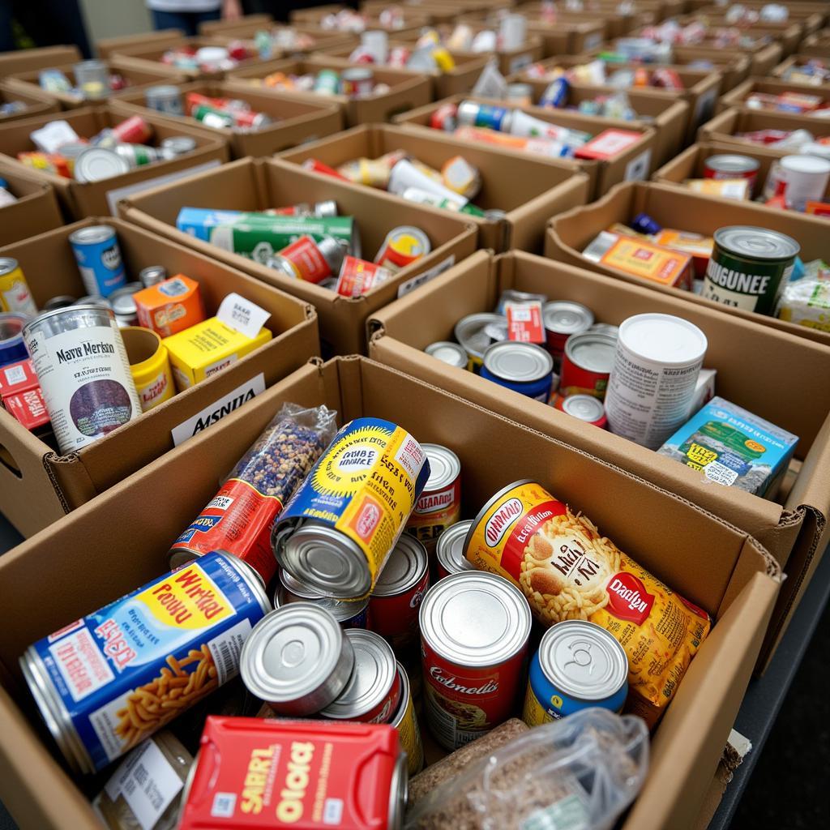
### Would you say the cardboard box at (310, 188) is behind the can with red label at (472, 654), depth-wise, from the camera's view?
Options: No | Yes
Yes

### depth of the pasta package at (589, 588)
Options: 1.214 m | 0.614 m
0.614 m

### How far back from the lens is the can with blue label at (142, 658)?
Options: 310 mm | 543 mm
543 mm

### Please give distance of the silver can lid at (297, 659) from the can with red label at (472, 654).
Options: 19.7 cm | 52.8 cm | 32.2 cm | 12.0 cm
12.0 cm

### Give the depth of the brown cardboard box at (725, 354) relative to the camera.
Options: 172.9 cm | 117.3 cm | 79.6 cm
79.6 cm

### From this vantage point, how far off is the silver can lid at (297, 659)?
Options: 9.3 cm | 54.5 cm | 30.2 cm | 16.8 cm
54.5 cm

